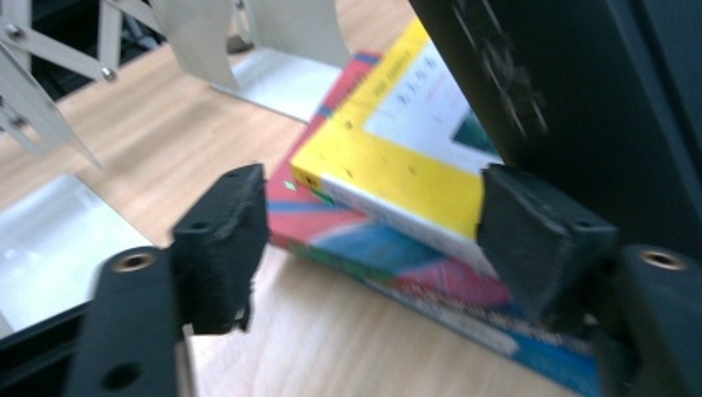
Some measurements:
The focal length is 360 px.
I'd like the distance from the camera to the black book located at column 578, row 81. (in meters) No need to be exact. Its depth is about 0.09 meters.
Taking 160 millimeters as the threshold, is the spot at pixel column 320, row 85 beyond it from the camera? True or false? true
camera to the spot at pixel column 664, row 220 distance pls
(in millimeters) I'd estimate 96 millimeters.
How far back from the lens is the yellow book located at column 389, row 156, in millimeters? That's 190 millimeters.
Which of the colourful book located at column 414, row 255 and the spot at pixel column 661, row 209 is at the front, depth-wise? The spot at pixel column 661, row 209 is closer to the camera.
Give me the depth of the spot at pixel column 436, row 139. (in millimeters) It's about 194 millimeters away.
